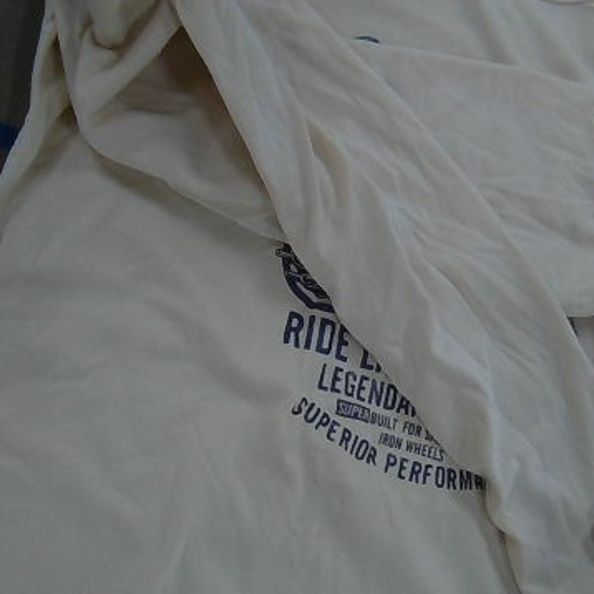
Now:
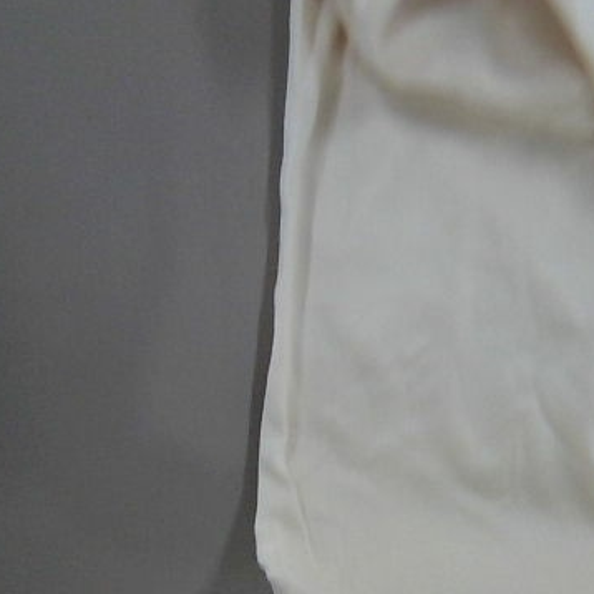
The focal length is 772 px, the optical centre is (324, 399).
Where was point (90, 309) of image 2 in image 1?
out of view
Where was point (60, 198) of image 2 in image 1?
out of view
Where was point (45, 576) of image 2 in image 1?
out of view
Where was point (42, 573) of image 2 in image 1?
out of view
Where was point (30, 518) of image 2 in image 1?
out of view
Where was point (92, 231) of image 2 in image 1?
out of view
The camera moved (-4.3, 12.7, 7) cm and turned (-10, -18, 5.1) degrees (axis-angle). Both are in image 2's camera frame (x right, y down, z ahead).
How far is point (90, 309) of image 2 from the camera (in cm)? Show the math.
In image 1: out of view, so can't triangulate
Depth by eye ≈ 24.7 cm
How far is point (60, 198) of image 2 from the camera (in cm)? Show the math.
In image 1: out of view, so can't triangulate
Depth by eye ≈ 24.3 cm
